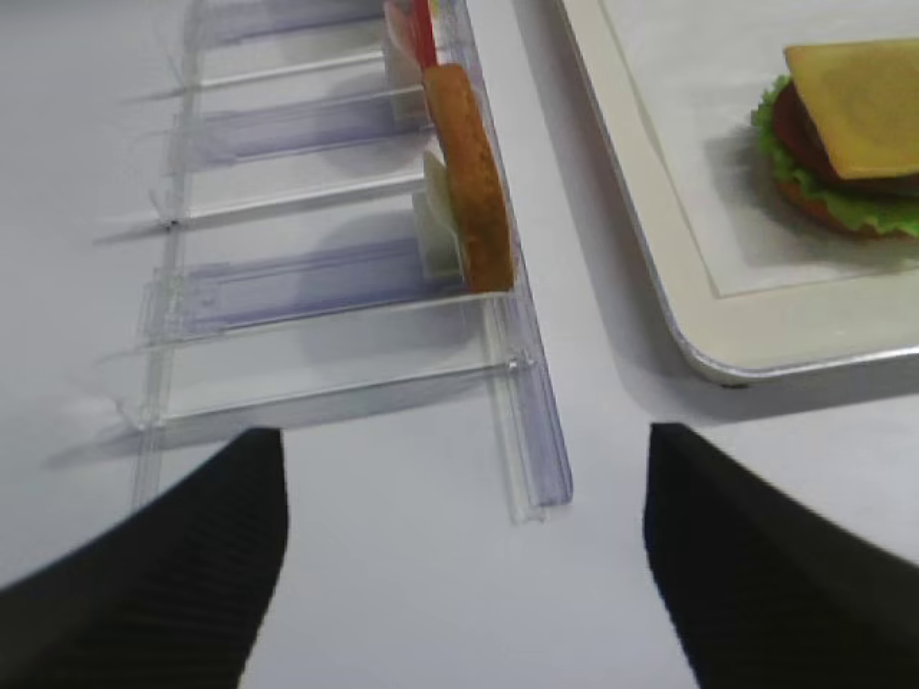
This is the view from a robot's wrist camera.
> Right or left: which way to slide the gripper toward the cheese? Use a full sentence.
For alignment with the cheese, the direction of travel is right.
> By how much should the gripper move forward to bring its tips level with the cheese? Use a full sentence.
The axial distance from the jaws to the cheese is 9.3 inches.
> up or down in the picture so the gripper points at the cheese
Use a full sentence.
In the camera picture, the jaws need to travel toward the cheese by going up.
